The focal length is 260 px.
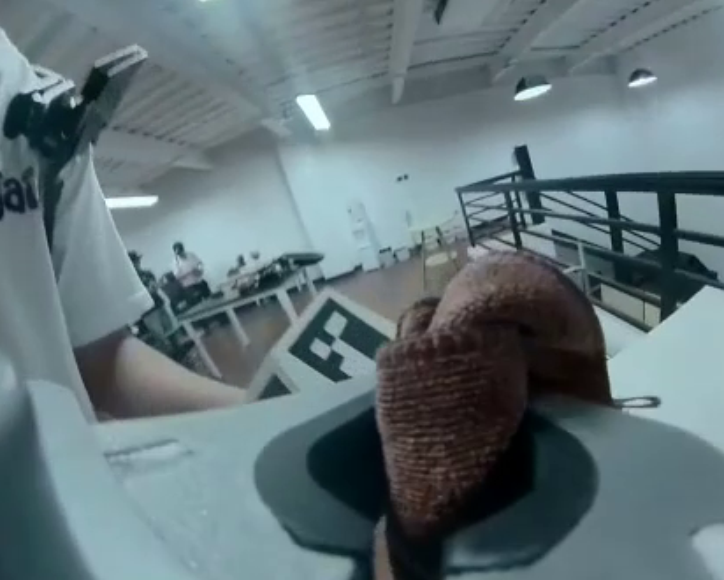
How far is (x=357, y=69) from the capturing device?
294.2cm

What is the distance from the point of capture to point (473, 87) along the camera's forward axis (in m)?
3.448

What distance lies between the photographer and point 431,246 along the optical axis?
175.46 inches

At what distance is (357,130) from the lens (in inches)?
158.22

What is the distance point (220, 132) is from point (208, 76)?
223.4 centimetres

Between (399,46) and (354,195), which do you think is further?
(354,195)

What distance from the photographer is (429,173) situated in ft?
13.652

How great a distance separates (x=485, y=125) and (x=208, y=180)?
16.716 ft

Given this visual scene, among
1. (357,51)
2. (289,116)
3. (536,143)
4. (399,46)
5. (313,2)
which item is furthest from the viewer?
(536,143)

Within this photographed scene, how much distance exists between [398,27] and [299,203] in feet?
10.431

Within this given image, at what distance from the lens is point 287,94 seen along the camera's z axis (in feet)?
10.498

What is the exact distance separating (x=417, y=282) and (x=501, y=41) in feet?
12.566

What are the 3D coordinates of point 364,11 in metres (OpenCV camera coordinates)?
(-0.165, -2.580, 1.736)

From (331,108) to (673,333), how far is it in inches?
193.69

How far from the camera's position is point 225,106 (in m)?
3.000

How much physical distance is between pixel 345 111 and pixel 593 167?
4.976 meters

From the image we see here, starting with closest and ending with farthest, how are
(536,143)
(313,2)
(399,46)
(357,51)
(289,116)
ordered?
1. (313,2)
2. (399,46)
3. (357,51)
4. (289,116)
5. (536,143)

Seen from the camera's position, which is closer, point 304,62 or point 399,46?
point 399,46

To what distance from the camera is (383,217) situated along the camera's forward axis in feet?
14.940

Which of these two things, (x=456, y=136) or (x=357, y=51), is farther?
(x=456, y=136)

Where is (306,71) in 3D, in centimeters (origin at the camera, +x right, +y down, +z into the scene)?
(-85.2, -262.9, 270.3)

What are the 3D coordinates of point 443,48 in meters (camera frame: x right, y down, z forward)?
(0.933, -3.294, 2.602)

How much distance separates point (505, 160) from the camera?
387.0 cm
